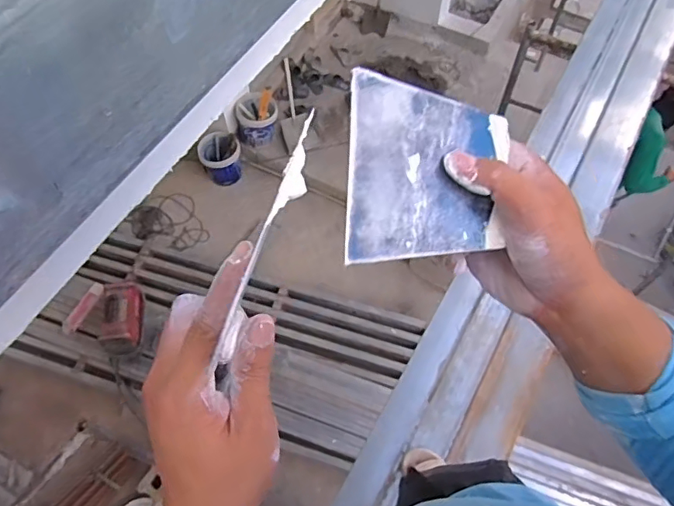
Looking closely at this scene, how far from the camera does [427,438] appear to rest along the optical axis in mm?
1450

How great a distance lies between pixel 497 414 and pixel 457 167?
139.8 cm

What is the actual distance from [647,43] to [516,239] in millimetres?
2556

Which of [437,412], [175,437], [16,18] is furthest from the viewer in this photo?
[437,412]

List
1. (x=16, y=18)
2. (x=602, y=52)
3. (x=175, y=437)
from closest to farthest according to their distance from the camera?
(x=16, y=18), (x=175, y=437), (x=602, y=52)

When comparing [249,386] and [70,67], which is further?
[249,386]

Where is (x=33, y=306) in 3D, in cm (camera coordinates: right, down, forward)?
(-21.9, 3.8, 38.2)

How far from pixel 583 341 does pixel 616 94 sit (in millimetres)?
2180

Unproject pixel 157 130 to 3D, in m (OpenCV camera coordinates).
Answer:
(-0.107, -0.073, 0.315)

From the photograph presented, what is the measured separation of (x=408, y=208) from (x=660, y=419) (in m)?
0.22

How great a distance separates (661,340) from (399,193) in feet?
0.64

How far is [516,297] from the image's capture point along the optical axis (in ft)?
1.11

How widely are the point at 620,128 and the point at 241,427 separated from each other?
7.400ft

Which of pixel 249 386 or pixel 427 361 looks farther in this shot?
pixel 427 361

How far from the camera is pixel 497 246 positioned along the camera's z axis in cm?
30.8

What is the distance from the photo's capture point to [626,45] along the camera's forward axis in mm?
2333

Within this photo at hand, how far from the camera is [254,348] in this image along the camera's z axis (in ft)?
0.94

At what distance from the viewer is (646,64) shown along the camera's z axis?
2.31m

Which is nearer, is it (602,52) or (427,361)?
(427,361)

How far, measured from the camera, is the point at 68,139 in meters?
0.26

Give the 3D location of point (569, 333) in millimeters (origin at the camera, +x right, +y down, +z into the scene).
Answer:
(149, 51, 337)

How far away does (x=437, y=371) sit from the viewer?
62.17 inches

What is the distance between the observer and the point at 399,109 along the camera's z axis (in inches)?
11.97
